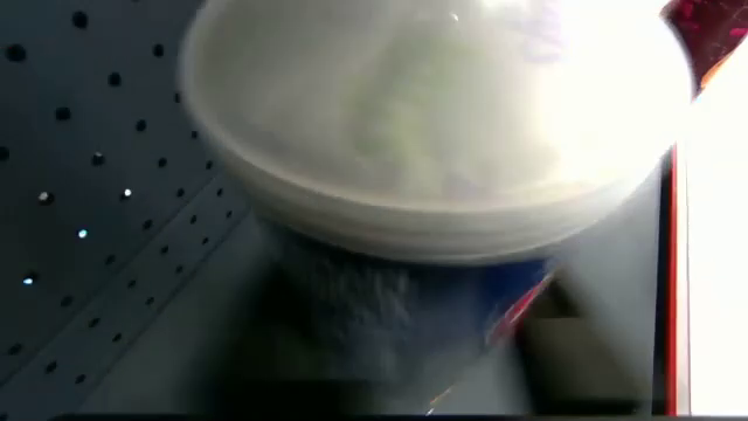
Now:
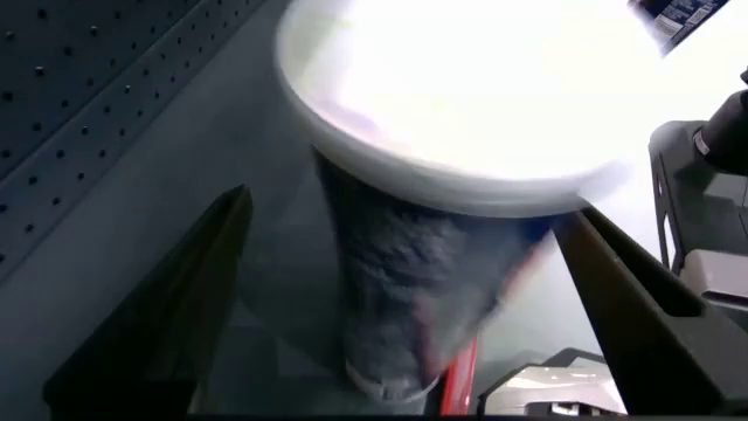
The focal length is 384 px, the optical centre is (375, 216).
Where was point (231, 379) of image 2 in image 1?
out of view
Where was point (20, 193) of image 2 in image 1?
[149, 267]
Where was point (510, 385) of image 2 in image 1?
out of view
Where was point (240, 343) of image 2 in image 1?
out of view
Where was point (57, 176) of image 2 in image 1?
[185, 244]
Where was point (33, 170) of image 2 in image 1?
[165, 240]
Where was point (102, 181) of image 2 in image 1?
[223, 247]
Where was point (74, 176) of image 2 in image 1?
[199, 242]
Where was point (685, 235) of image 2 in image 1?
out of view
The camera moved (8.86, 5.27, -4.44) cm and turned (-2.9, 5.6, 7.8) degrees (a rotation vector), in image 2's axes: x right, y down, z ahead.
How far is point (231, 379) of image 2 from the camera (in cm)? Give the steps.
In image 1: out of view, so can't triangulate
Estimated depth ≈ 22.3 cm
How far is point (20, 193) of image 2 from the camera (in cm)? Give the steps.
In image 1: (149, 267)
Lens distortion: small
With the camera's turn undone = (149, 267) rotated by (2.9, -5.6, -7.8) degrees = (106, 285)
Disparity in y = 285 - 193 = 92 px
Pixels from centre = 285 - 216 = 69 px
Depth = (focal length · move down - pixels from centre · move ahead) / disparity = (384 · 5.27 - 69 · (-4.44)) / 92 = (2023.68 - (-306.36)) / 92 = 2330.04 / 92 = 25.3 cm
